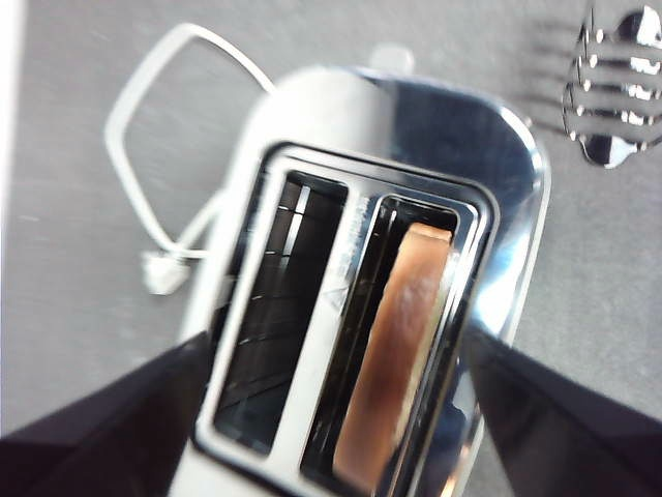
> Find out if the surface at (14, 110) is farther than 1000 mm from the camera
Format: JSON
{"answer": false}
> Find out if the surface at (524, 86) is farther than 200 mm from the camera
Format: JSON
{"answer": true}
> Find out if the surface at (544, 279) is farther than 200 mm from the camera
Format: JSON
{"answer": true}
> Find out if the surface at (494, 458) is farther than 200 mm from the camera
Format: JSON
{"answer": true}
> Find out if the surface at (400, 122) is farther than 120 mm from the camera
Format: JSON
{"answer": true}
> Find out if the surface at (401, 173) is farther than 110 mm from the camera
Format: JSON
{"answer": true}
